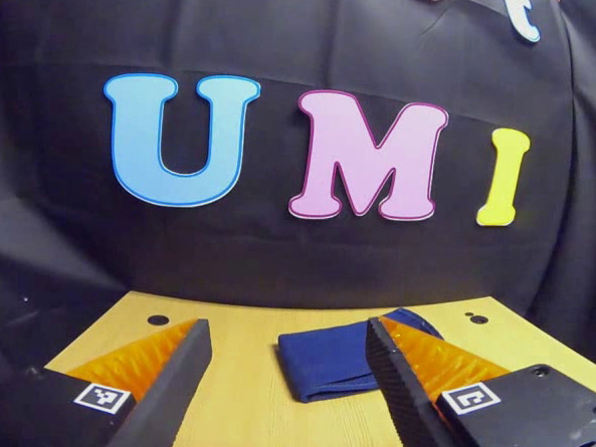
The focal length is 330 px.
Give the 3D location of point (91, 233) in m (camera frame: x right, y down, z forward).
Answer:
(-0.521, 0.049, 0.701)

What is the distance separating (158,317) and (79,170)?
46.1 cm

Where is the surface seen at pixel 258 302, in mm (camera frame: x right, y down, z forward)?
(-105, 250, 856)

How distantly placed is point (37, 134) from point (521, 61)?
1.339 meters

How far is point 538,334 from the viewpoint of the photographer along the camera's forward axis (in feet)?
2.248

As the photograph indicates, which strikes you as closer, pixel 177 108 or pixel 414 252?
pixel 177 108

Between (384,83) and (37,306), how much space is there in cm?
111.1

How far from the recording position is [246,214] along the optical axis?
714mm

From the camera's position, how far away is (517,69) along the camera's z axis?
66.4 cm

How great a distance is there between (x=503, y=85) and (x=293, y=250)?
76.0cm

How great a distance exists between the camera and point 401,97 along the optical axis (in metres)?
0.662

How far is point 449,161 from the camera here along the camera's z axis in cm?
72.4

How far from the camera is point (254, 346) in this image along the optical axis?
2.307ft

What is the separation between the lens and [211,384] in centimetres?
55.5

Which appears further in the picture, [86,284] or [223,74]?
[86,284]

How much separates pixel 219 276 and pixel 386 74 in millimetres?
694

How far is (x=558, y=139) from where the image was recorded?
0.745 metres

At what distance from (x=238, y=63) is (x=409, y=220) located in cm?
57.9

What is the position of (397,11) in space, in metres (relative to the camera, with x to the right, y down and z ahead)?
(0.249, -0.567, 0.587)

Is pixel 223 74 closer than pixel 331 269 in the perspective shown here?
Yes

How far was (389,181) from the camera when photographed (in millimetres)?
725
